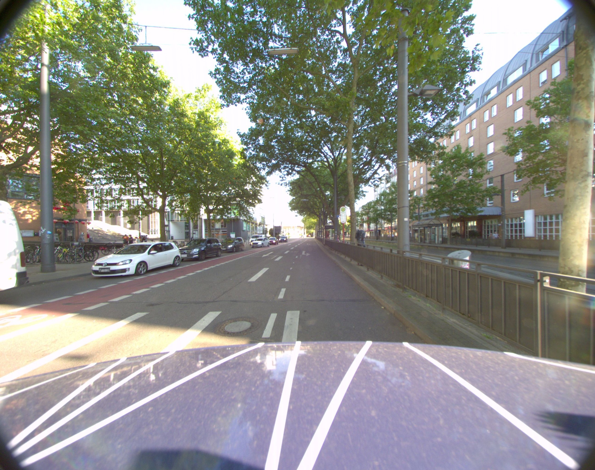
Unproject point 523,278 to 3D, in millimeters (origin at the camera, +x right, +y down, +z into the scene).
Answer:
(8457, 1550, 7840)

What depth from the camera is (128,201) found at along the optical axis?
24.5 metres

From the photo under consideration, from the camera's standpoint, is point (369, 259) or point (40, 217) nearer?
point (369, 259)

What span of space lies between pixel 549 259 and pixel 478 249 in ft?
20.1

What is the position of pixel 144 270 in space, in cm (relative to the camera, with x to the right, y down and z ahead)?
(-693, 148, 939)

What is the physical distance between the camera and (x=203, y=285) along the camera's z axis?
740 cm

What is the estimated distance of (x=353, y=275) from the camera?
7.83m

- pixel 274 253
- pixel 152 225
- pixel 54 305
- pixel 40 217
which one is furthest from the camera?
pixel 152 225

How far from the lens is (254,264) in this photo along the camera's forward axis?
12920 mm

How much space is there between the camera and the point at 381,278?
6.24 meters

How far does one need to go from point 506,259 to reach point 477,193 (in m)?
12.1

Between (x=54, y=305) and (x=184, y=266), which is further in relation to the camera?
(x=184, y=266)

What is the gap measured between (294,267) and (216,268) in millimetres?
4337

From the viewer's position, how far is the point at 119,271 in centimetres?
837

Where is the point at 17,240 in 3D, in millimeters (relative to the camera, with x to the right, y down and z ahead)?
(-7067, 90, 5250)

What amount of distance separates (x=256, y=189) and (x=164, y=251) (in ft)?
79.0

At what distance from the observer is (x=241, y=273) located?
32.0ft

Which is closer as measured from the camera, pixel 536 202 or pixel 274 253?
pixel 274 253

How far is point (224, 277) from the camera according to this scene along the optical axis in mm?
8875

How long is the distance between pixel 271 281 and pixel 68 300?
19.5 ft

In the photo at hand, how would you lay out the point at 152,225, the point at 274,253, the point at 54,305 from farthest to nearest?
1. the point at 152,225
2. the point at 274,253
3. the point at 54,305

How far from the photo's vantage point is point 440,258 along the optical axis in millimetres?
14519

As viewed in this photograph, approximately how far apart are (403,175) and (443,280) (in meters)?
2.77
